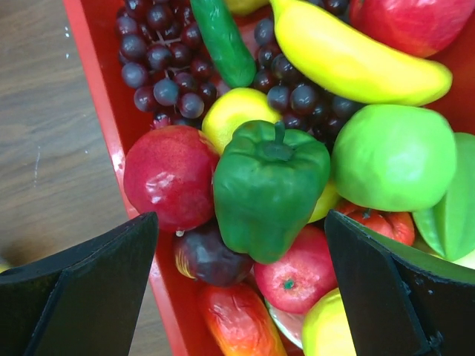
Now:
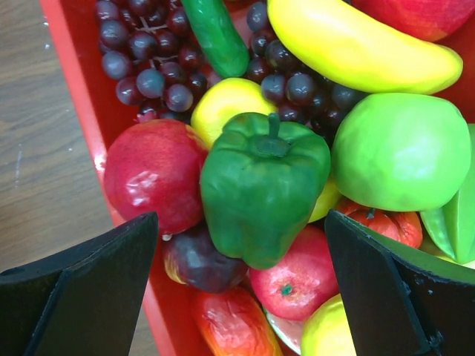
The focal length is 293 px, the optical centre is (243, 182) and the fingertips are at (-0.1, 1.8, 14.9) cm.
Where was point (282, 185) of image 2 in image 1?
[286, 186]
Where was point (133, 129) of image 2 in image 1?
[151, 134]
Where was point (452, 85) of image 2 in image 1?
[443, 96]
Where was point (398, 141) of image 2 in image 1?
[391, 148]
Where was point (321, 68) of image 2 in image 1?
[322, 81]
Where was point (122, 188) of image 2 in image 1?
[142, 187]
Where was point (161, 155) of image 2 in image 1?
[177, 158]
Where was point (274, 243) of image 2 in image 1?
[278, 238]
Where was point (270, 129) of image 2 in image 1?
[276, 135]
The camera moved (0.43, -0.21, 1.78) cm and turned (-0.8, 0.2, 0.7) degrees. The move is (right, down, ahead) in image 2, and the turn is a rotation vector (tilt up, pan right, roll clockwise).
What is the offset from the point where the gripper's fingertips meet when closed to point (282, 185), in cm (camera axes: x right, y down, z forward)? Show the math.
In image 1: (286, 186)
Lens distortion: small
With the camera's turn undone = (286, 186) rotated by (0.8, -0.2, -0.7) degrees = (285, 181)
Disparity in y = 181 - 185 = -4 px, too small to triangulate
Estimated depth ≈ 14.3 cm
Right of the camera = (x - centre x) × depth / focal length = (282 - 243) × 14.3 / 293 = 1.9 cm
Down from the camera = (y - centre y) × depth / focal length = (185 - 182) × 14.3 / 293 = 0.1 cm
From the fingertips = (right, down, depth) - fingertips = (1.9, 0.1, 14.3) - (-0.1, 1.8, 14.9) = (2.0, -1.7, -0.6) cm
Would the fingertips close on that exact spot? maybe
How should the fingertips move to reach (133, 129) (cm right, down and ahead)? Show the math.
In image 1: (151, 134)
Lens distortion: small
With the camera's turn undone = (151, 134) rotated by (0.8, -0.2, -0.7) degrees = (149, 131)
Disparity in x = 149 - 133 = 16 px
Pixels from centre = 149 - 243 = -94 px
Depth = (focal length × move right - pixels from centre × move ahead) / disparity = (293 × 0.43 - (-94) × 1.78) / 16 = (125.99 - (-167.32)) / 16 = 293.31 / 16 = 18.3 cm
Right of the camera = (x - centre x) × depth / focal length = (133 - 243) × 18.3 / 293 = -6.9 cm
Down from the camera = (y - centre y) × depth / focal length = (129 - 182) × 18.3 / 293 = -3.3 cm
From the fingertips = (right, down, depth) - fingertips = (-6.9, -3.3, 18.3) - (-0.1, 1.8, 14.9) = (-6.8, -5.1, 3.4) cm
Would the fingertips close on that exact spot? no
